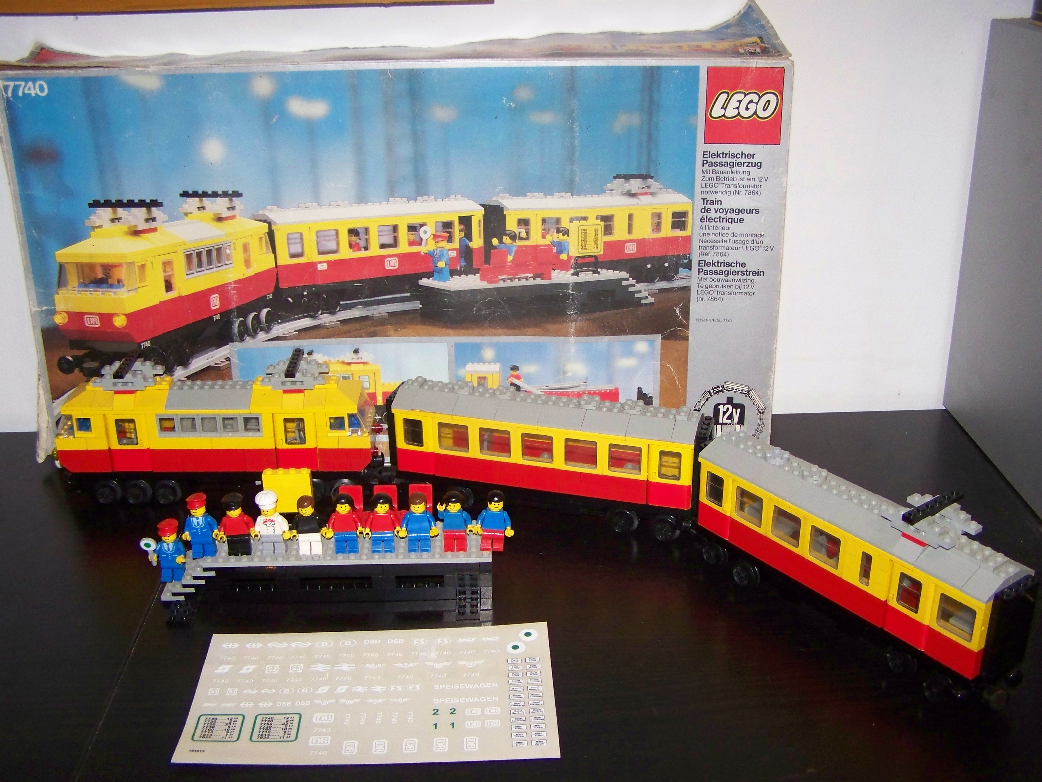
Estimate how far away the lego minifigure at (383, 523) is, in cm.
75.7
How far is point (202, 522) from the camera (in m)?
0.75
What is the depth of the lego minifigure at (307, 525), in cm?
75.7
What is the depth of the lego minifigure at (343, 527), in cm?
76.5
